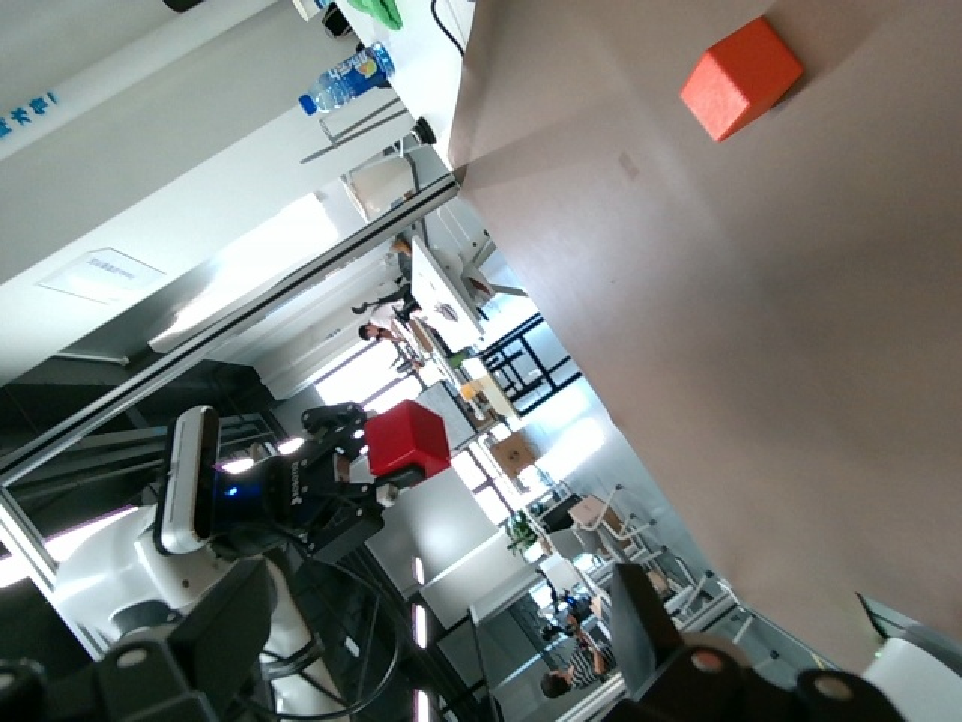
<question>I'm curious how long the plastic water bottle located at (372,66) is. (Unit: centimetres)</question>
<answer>20.8 cm</answer>
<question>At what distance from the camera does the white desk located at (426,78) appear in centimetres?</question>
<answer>108.0 cm</answer>
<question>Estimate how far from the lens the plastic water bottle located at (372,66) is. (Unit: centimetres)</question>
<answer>119.2 cm</answer>
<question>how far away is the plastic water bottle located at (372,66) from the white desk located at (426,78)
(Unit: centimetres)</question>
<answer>18.5 cm</answer>
